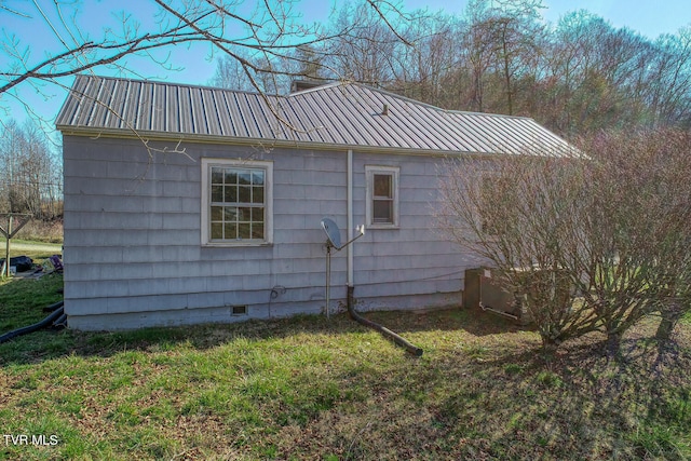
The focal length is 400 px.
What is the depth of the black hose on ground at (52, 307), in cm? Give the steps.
Edge pixels: (43, 311), (63, 303)
Physical size ≈ 34.2 cm
Size in pixels = √((63 - 43)² + (311 - 303)²) = 22 px
Distance from the camera = focal length × physical size / size in pixels = 400 × 34.2 / 22 = 621.8 cm
